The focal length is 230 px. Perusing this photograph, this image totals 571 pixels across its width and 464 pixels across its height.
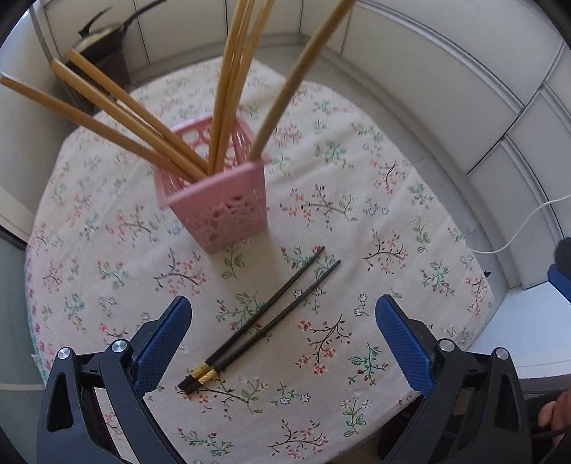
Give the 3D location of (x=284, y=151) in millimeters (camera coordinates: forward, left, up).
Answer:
(278, 1, 102)

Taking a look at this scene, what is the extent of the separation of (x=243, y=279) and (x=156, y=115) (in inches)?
11.85

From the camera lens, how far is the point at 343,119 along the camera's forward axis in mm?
310

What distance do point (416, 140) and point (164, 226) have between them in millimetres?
858

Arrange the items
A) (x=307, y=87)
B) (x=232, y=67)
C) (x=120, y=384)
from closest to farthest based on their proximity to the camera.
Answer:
1. (x=120, y=384)
2. (x=232, y=67)
3. (x=307, y=87)

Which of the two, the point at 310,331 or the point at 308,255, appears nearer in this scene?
the point at 310,331

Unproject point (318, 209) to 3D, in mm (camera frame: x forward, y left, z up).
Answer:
(247, -36, 24)

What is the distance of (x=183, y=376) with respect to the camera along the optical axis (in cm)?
16.8

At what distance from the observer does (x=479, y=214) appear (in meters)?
0.564

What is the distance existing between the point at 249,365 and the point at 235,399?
0.124 feet

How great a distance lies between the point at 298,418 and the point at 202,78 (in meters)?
0.523

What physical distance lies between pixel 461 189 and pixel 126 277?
0.901m

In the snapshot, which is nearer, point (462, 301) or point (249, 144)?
point (249, 144)

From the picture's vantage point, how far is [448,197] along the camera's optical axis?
610mm

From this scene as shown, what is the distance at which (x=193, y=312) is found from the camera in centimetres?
19.5

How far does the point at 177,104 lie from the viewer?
0.305 meters

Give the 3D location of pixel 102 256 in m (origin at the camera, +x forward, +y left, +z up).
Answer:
(0.206, 0.217, -0.028)

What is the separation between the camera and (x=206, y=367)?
17.1cm

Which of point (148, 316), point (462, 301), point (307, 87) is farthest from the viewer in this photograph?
point (307, 87)

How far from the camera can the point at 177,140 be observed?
158 millimetres

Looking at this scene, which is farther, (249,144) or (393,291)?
(393,291)

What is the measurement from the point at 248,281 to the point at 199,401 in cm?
13.1

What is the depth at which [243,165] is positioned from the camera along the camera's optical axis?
0.139m
